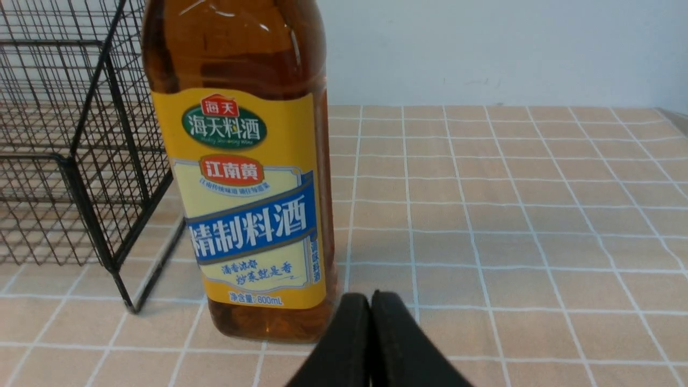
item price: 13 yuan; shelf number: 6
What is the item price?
13 yuan

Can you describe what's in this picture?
A brown bottle with a yellow and blue label in Chinese stands on a tiled surface next to a wire mesh object, with the dark tips of a gripper at the bottom edge.

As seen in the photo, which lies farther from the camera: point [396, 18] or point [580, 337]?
point [396, 18]

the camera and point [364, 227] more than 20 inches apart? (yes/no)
No.

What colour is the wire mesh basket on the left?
The wire mesh basket is black.

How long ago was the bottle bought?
The photo doesn't show when the bottle was bought, so I can't tell.

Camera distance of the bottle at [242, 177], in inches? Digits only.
9.1

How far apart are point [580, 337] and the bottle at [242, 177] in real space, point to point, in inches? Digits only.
9.3

